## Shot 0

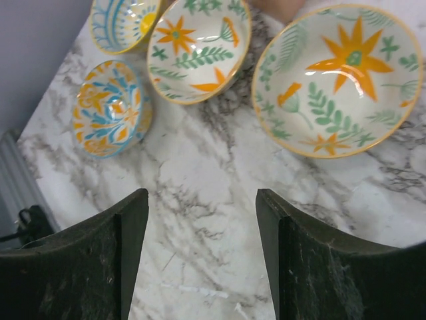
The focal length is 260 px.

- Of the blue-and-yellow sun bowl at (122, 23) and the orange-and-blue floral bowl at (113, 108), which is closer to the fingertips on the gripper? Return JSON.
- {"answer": "orange-and-blue floral bowl"}
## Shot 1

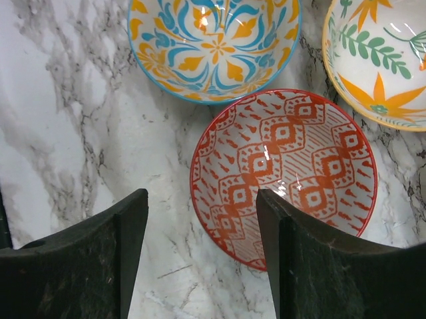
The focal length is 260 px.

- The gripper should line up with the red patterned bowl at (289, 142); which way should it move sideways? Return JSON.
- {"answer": "right"}
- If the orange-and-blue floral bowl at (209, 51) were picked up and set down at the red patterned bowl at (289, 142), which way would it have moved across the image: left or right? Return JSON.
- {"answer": "right"}
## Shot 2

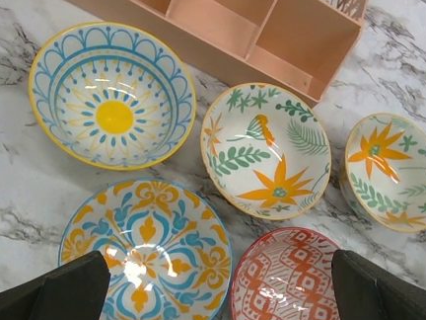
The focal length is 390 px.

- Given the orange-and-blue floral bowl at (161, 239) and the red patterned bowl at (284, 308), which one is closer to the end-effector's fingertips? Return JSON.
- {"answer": "orange-and-blue floral bowl"}
